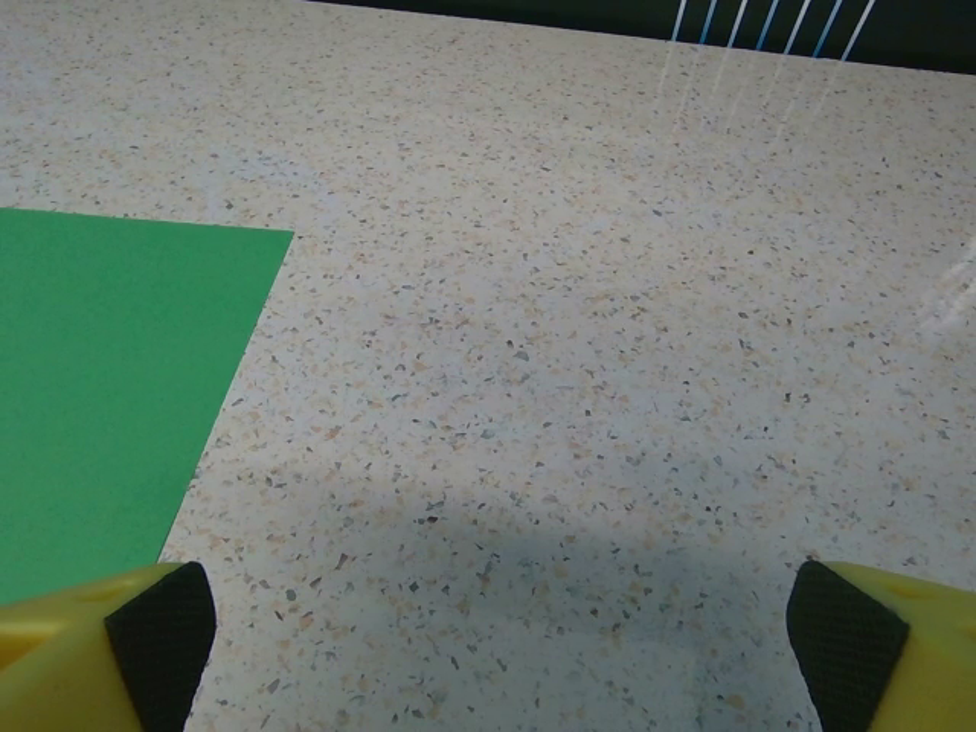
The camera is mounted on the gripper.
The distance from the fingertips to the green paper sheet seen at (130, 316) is 19.2 centimetres.
